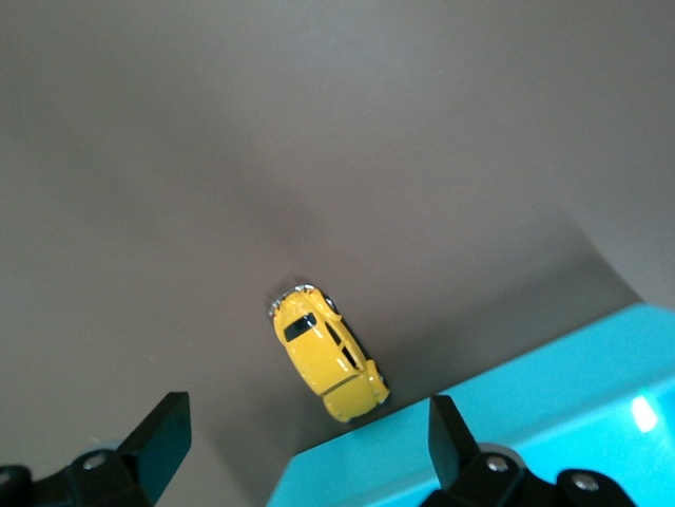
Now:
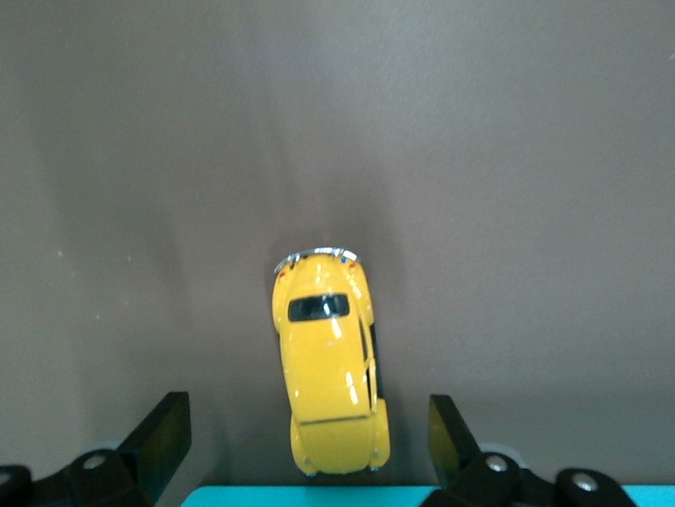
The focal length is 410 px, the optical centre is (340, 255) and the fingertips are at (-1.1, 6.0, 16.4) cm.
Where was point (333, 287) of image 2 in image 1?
[305, 310]
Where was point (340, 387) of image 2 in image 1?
[333, 365]
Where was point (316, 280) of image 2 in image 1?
[293, 311]
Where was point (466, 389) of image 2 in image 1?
[419, 330]
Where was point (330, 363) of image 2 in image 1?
[321, 354]
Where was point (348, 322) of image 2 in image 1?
[319, 327]
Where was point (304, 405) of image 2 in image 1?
[318, 384]
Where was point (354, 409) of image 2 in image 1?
[347, 373]
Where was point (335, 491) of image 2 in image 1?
[372, 425]
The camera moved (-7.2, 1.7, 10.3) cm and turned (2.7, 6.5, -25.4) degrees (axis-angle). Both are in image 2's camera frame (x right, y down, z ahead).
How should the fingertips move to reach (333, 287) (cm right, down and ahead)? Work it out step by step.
In image 1: (305, 310)
Lens distortion: small
Without the rotation = (305, 310) rotated by (-2.7, -6.5, 25.4) degrees = (233, 299)
Shift in x = 233 - 333 = -100 px
Pixels from centre = 233 - 340 = -107 px
Depth = (focal length · move right - pixels from centre · move ahead) / shift = (410 · (-7.2) - (-107) · 10.3) / (-100) = (-2952 - (-1102.1)) / (-100) = -1849.9 / (-100) = 18.5 cm
Right of the camera = (x - centre x) · depth / focal length = (333 - 340) · 18.5 / 410 = -0.3 cm
Down from the camera = (y - centre y) · depth / focal length = (287 - 255) · 18.5 / 410 = 1.4 cm
Offset = (right, down, depth) - fingertips = (-0.3, 1.4, 18.5) - (-1.1, 6.0, 16.4) = (0.8, -4.6, 2.1) cm
Is that point where the fingertips would close? no
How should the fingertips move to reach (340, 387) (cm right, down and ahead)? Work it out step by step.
In image 1: (333, 365)
Lens distortion: small
Without the rotation = (333, 365) rotated by (-2.7, -6.5, 25.4) degrees = (235, 363)
Shift in x = 235 - 340 = -105 px
Pixels from centre = 235 - 340 = -105 px
Depth = (focal length · move right - pixels from centre · move ahead) / shift = (410 · (-7.2) - (-105) · 10.3) / (-105) = (-2952 - (-1081.5)) / (-105) = -1870.5 / (-105) = 17.8 cm
Right of the camera = (x - centre x) · depth / focal length = (340 - 340) · 17.8 / 410 = 0.0 cm
Down from the camera = (y - centre y) · depth / focal length = (387 - 255) · 17.8 / 410 = 5.7 cm
Offset = (right, down, depth) - fingertips = (0.0, 5.7, 17.8) - (-1.1, 6.0, 16.4) = (1.1, -0.3, 1.4) cm
Is that point where the fingertips would close? maybe
